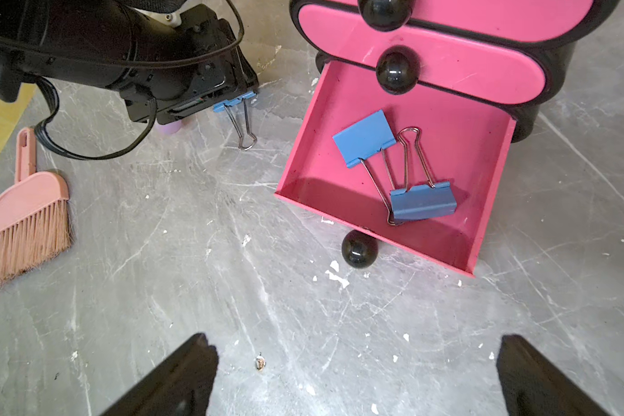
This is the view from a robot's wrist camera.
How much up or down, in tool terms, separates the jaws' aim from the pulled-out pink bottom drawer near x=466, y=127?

0.003 metres up

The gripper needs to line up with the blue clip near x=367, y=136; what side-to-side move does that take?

0.013 metres right

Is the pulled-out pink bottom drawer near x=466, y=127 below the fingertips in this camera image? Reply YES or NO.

NO

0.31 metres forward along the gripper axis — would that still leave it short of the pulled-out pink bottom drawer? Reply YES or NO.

NO

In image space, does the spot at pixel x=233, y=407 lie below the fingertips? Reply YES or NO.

YES

